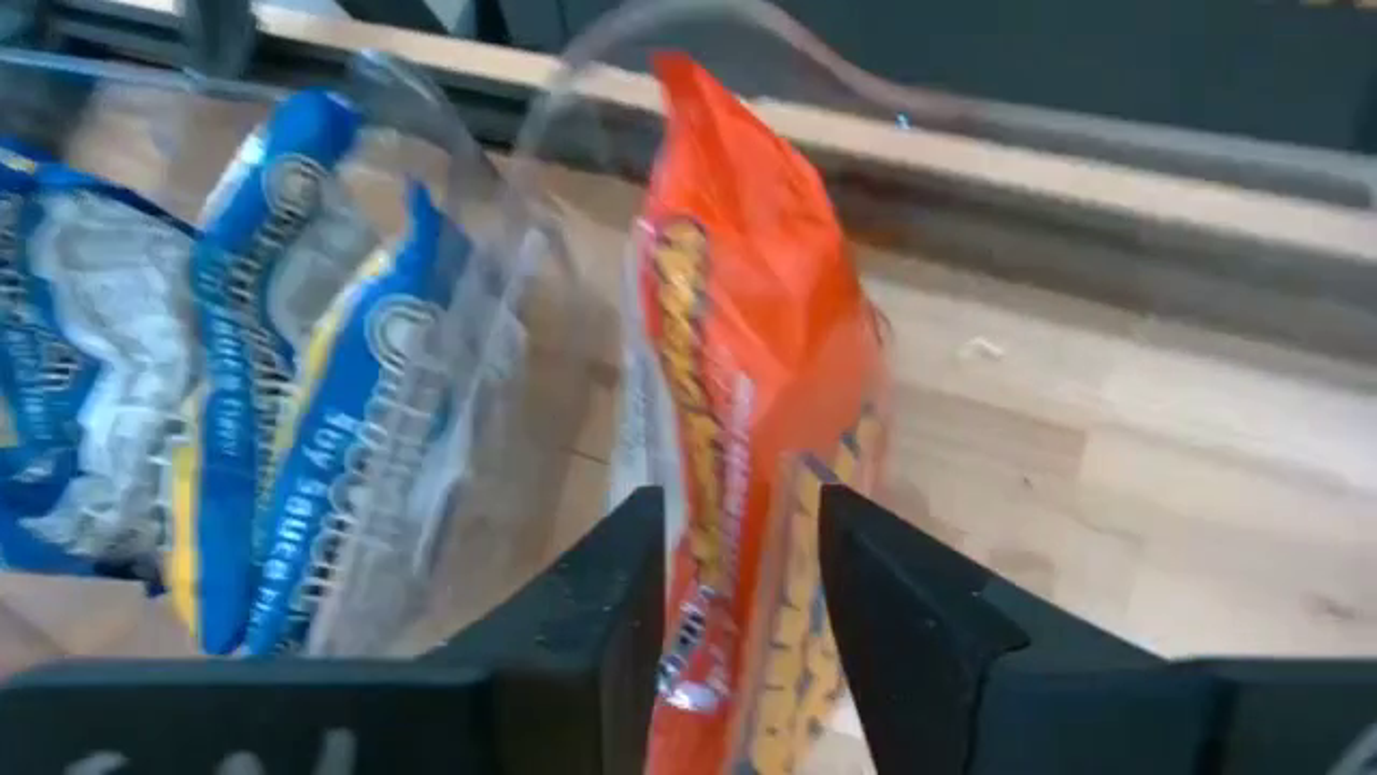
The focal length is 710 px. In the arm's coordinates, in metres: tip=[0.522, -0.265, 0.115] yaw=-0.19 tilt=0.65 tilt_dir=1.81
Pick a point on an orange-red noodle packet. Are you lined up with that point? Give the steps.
Orange-red noodle packet: at (741, 323)
Where the gripper would land if lowered vertically: (754, 512)
Offset right in the picture: about 0.001 m
Offset up in the picture: about 0.029 m
Picture right, in the arm's axes = (cos(yaw), sin(yaw)) = (cos(-0.19), sin(-0.19)) = (0.982, -0.189)
Picture up, in the arm's axes = (-sin(yaw), cos(yaw)) = (0.189, 0.982)
Move = offset right * picture right + offset up * picture up = 0.001 * (0.982, -0.189) + 0.029 * (0.189, 0.982) = (0.006, 0.028) m
New position = tip + move = (0.522, -0.265) + (0.006, 0.028) = (0.528, -0.237) m
Distance to move = sqrt(0.006^2 + 0.028^2) = 0.029 m
Lined up (within 0.02 m)? 0.029 >= 0.02, so no
